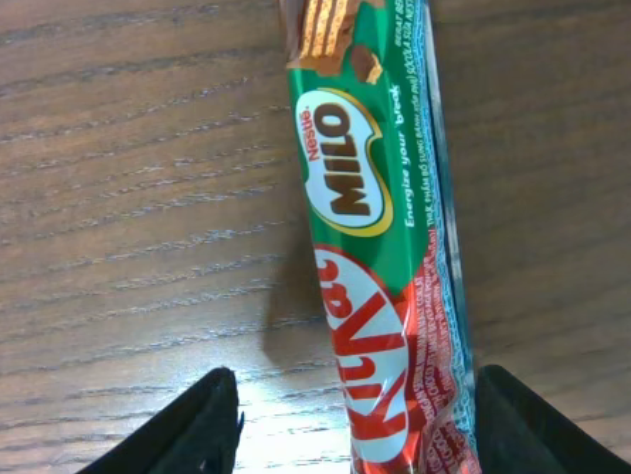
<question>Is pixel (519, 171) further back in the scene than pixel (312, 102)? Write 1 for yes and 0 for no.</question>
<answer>1</answer>
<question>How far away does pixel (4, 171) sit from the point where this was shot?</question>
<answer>approx. 0.119m</answer>
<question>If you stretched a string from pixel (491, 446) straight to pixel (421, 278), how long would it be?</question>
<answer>approx. 0.034m</answer>
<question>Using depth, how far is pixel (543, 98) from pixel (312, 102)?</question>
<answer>approx. 0.057m</answer>
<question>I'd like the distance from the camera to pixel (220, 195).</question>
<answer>approx. 0.112m</answer>
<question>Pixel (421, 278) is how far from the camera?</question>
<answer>approx. 0.083m</answer>
